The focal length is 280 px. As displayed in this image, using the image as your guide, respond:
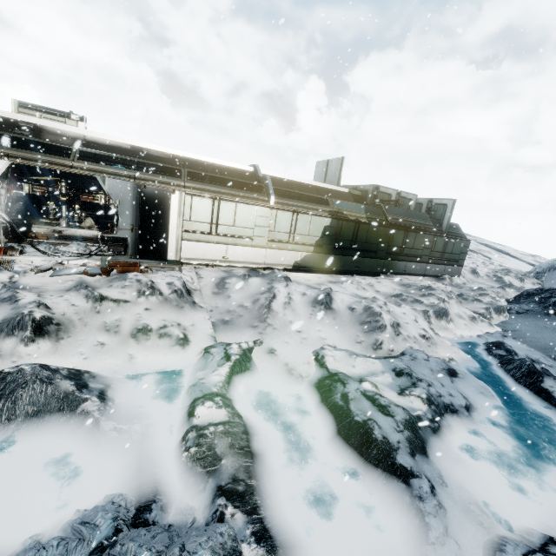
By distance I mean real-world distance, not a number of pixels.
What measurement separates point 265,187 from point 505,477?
1193 centimetres

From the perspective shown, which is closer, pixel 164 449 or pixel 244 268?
pixel 164 449

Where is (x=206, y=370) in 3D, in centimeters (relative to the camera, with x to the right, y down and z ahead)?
(-156, 202, 607)

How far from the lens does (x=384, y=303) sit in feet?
33.4

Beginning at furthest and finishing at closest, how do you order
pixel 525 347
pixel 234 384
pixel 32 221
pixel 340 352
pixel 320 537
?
pixel 32 221 → pixel 525 347 → pixel 340 352 → pixel 234 384 → pixel 320 537

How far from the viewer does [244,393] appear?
19.4 feet

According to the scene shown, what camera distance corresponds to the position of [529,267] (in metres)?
35.1

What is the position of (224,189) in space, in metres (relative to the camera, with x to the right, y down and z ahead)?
(-2.24, -3.69, 11.63)

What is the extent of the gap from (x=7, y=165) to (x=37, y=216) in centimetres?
957

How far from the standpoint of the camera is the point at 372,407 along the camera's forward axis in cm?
530

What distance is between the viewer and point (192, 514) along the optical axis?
333 cm

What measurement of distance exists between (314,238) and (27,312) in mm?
10628

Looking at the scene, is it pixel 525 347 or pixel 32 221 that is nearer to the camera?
pixel 525 347

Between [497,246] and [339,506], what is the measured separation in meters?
59.8

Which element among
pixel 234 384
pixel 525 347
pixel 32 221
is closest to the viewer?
pixel 234 384

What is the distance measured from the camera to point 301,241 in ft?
43.1

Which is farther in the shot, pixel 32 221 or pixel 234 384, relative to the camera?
pixel 32 221

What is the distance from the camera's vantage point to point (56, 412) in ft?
14.4

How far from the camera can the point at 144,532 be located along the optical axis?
290 cm

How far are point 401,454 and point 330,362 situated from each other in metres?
2.80

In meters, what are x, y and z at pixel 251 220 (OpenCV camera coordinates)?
(-1.13, -2.46, 11.85)

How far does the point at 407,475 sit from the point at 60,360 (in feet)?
21.6

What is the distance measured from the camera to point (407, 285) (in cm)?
1470
